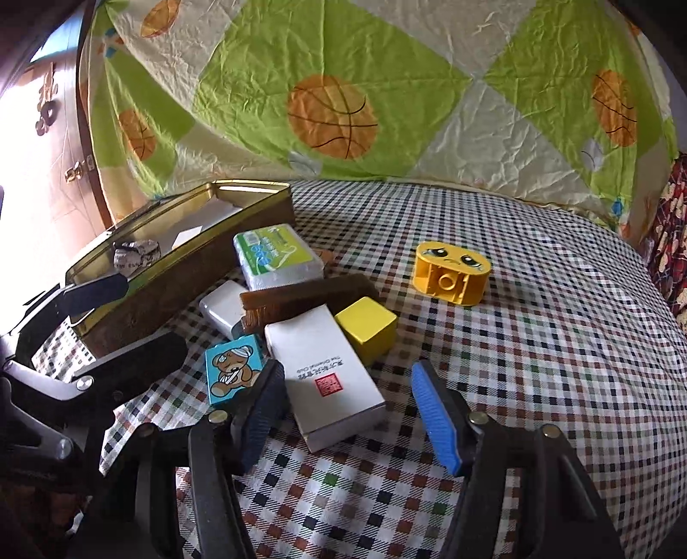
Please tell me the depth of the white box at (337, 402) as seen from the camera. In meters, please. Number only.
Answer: 0.112
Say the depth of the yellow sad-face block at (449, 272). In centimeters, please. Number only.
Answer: 18.9
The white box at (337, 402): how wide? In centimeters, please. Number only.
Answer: 3.8
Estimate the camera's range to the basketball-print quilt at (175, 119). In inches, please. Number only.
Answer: 15.6
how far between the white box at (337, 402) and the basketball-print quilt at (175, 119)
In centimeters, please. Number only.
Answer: 64.8
